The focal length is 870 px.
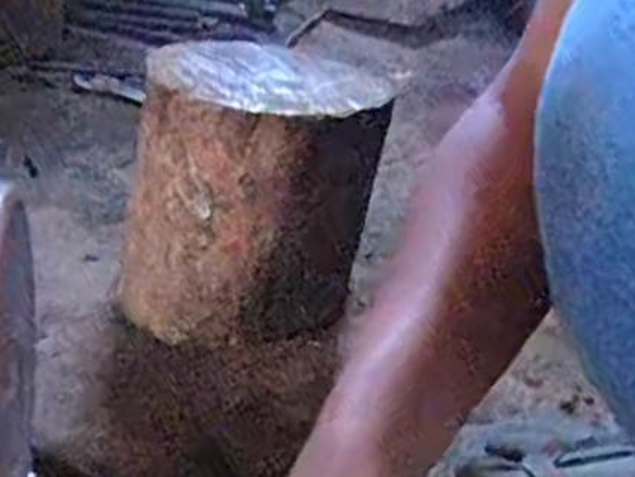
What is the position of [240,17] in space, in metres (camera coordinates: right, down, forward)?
(-0.135, -0.388, 1.532)

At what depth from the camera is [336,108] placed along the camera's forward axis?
629 mm

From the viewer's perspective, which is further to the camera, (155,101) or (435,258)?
(155,101)

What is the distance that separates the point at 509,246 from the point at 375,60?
3.657ft

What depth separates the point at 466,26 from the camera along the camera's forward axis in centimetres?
150.2

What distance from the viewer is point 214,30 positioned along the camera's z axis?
1.487 meters

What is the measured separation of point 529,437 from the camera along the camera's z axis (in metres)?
0.570

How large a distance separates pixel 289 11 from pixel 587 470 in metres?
1.225

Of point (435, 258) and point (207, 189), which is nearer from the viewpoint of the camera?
point (435, 258)

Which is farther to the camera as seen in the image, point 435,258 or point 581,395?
point 581,395

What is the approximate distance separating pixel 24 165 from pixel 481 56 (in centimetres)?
83.7

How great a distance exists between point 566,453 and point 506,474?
1.57 inches

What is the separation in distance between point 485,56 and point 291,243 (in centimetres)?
93.8

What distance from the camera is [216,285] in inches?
25.55

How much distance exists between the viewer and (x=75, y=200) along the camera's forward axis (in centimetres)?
89.7

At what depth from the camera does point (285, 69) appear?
2.277 ft

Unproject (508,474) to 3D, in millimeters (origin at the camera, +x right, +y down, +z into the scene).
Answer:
(118, 146, 545)

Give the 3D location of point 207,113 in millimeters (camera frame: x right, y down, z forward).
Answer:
(-76, -87, 604)

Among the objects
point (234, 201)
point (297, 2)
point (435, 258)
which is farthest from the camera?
point (297, 2)

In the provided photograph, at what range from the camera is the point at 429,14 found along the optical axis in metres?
1.542

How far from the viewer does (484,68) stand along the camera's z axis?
1.487 m

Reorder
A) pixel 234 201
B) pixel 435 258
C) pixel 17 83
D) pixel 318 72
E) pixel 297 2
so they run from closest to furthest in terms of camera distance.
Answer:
pixel 435 258
pixel 234 201
pixel 318 72
pixel 17 83
pixel 297 2

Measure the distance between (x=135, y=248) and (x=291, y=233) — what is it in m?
0.125
